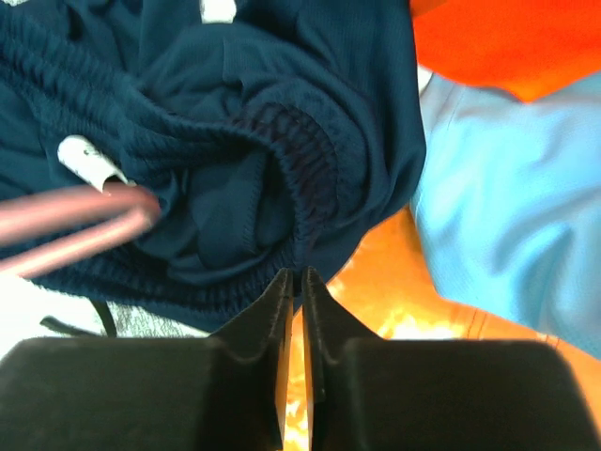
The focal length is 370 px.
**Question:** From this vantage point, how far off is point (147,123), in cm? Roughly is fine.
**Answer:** approx. 18 cm

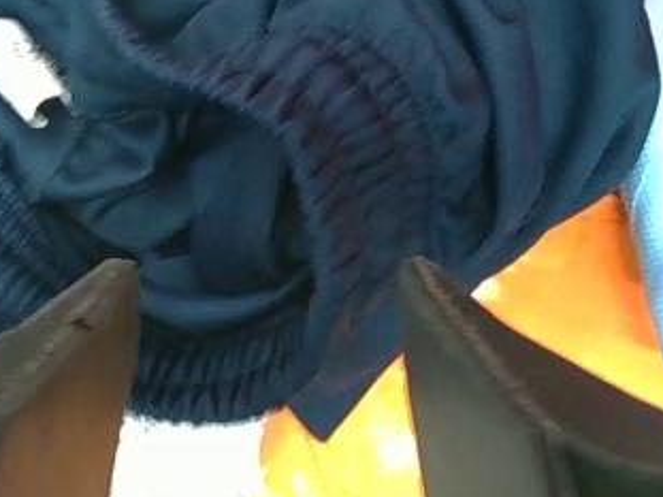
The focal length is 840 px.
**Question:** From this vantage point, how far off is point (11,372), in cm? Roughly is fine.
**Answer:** approx. 9 cm

